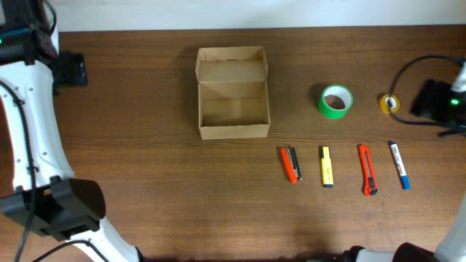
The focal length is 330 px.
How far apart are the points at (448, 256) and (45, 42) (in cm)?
61.7
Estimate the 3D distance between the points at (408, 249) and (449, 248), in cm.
6.8
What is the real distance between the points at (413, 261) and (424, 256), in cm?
2.4
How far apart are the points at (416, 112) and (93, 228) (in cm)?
57.7
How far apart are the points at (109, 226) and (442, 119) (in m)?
0.606
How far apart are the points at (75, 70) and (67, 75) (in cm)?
1.8
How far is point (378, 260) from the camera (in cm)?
59.8
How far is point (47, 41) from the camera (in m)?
0.509
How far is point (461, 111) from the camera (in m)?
0.494
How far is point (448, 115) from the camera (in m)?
0.534
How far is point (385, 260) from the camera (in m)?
0.571
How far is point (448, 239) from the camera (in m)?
0.415
